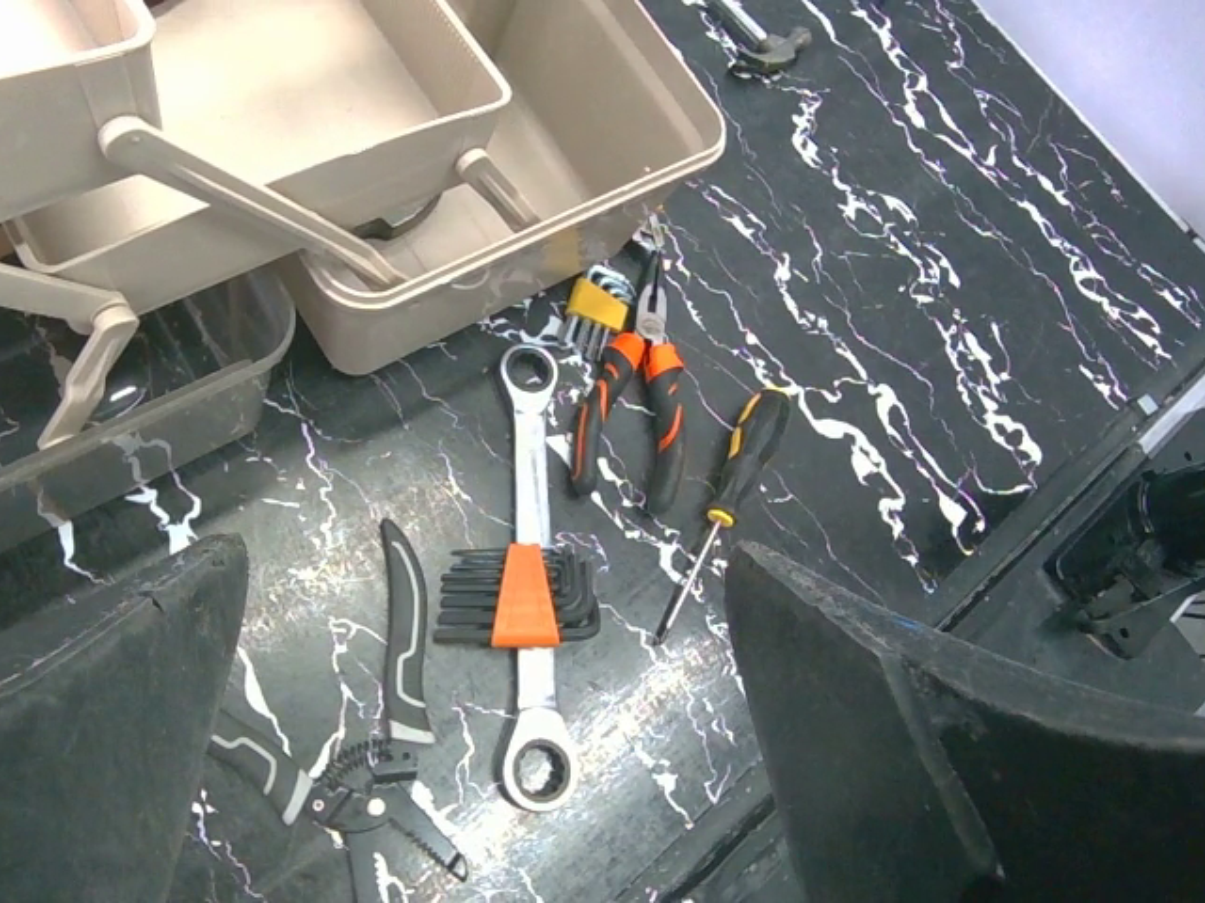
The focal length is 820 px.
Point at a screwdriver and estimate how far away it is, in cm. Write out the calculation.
Pixel: (761, 422)
Edge pixels: (686, 598), (776, 389)
Size in the image = √((776 - 686)² + (598 - 389)²) = 228 px
Physical size ≈ 12.5 cm
Distance = focal length · physical size / size in the image = 820 · 12.5 / 228 = 45.0 cm
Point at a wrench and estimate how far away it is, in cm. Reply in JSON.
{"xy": [541, 738], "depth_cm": 37.1}
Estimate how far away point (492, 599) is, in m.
0.396
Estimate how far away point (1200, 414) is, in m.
0.544
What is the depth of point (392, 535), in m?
0.393
